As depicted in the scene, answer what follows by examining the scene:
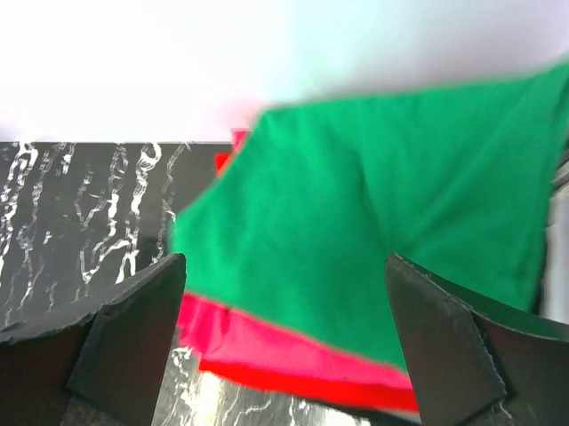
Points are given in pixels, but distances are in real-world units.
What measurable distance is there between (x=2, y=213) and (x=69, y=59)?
32.0 cm

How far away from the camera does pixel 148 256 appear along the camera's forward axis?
1.276ft

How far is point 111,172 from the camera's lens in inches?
17.10

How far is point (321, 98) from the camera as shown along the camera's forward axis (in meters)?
0.28

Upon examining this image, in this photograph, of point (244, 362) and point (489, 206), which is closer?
point (489, 206)

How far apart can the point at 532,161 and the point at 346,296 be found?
0.13 metres

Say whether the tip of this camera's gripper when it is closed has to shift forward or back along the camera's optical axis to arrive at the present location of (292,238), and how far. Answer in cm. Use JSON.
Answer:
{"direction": "forward", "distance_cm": 7.3}

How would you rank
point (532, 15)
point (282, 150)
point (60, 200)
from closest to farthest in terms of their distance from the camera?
point (532, 15)
point (282, 150)
point (60, 200)

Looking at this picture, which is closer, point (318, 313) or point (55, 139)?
point (318, 313)

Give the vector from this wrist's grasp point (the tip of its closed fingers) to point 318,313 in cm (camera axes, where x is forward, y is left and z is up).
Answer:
(5.5, -2.0, -3.7)

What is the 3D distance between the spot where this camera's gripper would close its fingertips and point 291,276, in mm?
68

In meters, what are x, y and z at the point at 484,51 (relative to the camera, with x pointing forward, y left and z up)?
(0.202, -0.115, 0.097)

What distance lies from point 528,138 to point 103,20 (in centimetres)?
26.9

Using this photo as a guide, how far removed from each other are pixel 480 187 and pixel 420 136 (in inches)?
1.83

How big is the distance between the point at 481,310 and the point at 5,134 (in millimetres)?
604

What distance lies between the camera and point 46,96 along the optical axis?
0.34 meters

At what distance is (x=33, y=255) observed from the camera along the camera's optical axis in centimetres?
43.8

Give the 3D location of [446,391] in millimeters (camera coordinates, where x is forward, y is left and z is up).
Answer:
(93, -43, -47)

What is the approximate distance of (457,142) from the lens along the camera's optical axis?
20.1 centimetres

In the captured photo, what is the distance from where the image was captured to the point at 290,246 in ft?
0.72

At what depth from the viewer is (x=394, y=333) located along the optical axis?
189mm

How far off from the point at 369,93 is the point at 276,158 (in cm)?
8.5

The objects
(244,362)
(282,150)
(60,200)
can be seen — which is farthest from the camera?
(60,200)

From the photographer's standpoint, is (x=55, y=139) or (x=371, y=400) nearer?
(x=371, y=400)

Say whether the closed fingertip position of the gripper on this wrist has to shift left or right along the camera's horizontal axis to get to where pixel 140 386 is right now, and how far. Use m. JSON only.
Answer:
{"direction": "left", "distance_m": 0.043}

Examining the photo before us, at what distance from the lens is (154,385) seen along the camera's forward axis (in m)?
0.11

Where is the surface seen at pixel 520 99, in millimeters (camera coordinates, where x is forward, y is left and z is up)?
(197, -133, 67)
